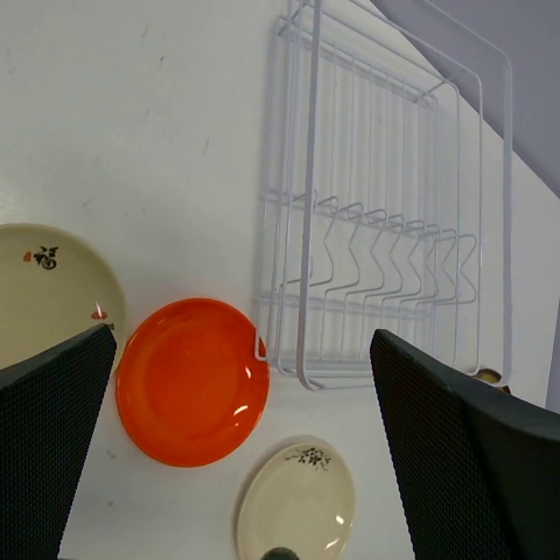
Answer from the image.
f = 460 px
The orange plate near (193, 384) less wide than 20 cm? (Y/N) Y.
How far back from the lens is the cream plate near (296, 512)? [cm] 47 cm.
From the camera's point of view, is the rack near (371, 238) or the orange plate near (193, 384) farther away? The rack.
